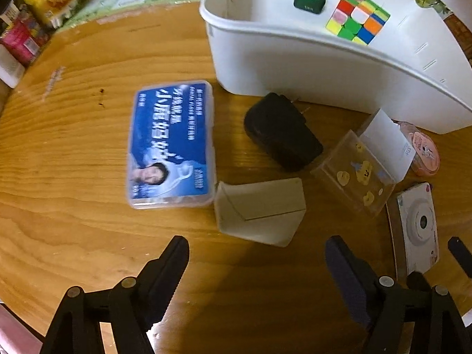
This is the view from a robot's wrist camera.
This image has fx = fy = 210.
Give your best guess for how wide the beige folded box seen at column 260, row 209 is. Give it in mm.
40
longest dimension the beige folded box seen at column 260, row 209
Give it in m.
0.059
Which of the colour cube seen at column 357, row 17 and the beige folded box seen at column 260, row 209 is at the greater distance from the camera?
colour cube
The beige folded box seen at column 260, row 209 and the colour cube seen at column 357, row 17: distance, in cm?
22.8
